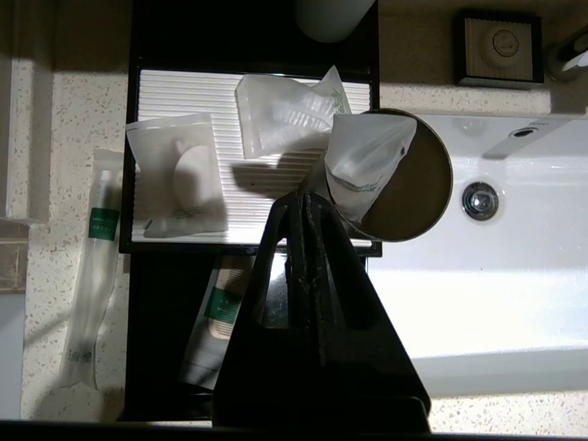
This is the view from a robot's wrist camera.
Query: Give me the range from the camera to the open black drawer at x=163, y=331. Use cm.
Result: approx. 35.7 cm
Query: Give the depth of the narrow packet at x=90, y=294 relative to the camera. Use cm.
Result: approx. 34.7 cm
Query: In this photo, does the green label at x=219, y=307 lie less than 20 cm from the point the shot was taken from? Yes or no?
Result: no
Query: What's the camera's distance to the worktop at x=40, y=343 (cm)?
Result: approx. 34.8 cm
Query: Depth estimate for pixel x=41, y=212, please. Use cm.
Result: approx. 34.4 cm
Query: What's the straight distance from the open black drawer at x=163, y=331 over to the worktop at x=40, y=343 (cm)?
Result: approx. 11.4 cm
